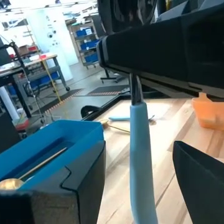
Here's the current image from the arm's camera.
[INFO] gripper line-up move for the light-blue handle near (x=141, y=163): right 0.0 cm, down 0.7 cm
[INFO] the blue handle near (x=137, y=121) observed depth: 10.1 cm
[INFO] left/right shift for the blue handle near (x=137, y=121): left 0.2 cm
